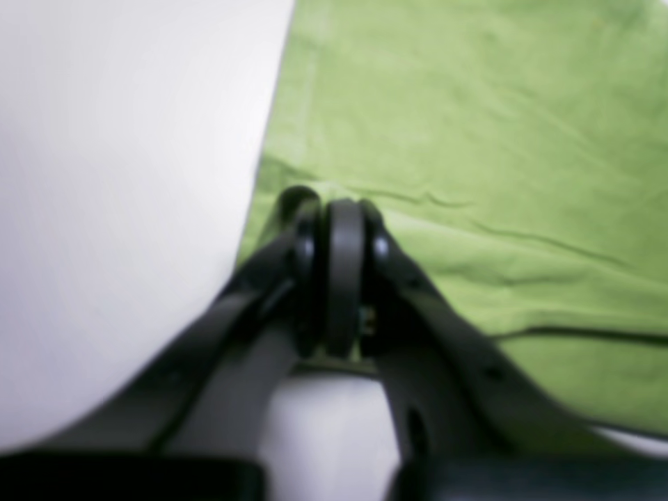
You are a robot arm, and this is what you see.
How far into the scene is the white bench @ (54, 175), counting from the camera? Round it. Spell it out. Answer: Seventeen centimetres.
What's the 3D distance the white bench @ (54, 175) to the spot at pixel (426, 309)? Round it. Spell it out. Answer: Eighteen centimetres.
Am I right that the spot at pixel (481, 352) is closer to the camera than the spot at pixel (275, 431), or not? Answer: Yep.
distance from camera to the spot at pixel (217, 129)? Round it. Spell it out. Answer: Eighteen centimetres.
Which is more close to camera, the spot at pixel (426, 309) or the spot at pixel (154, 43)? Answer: The spot at pixel (426, 309).
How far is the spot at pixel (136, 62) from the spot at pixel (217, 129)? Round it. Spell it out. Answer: Five centimetres.
